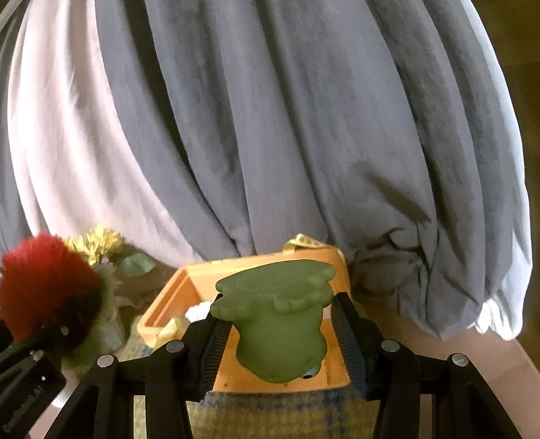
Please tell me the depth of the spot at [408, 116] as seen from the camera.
That's 0.275 m.
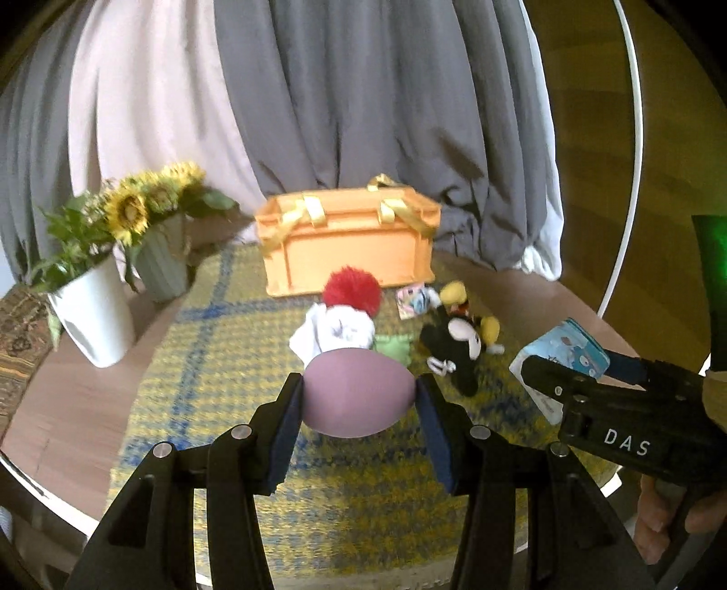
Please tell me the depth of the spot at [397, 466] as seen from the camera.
That's 0.213 m.
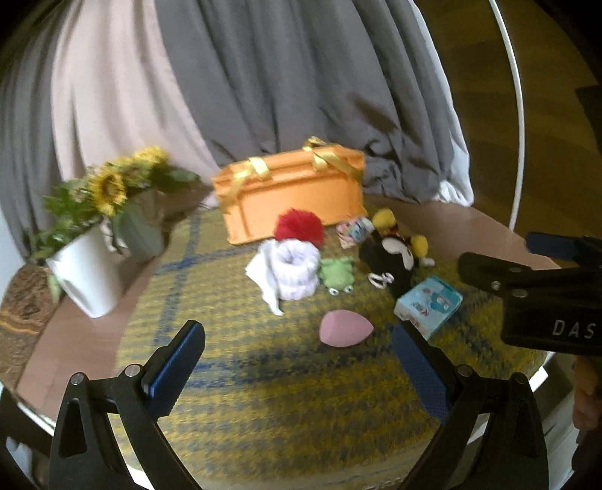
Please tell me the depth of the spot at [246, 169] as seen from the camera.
That's 0.376 m.
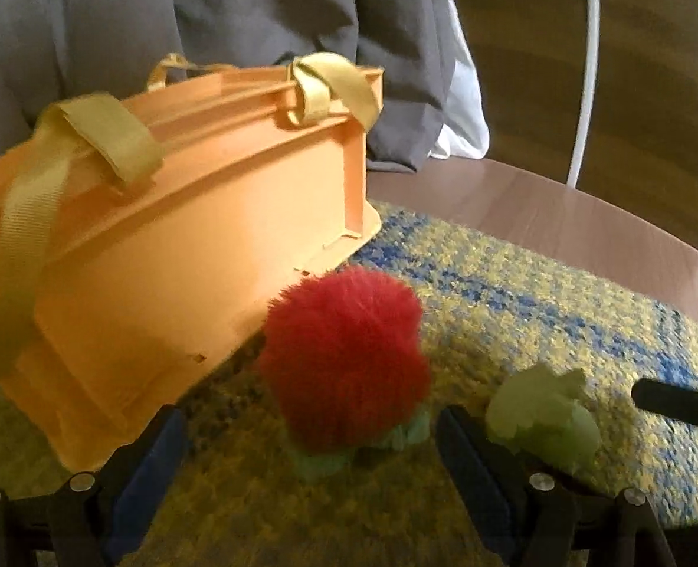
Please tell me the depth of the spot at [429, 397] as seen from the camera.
That's 0.186 m.
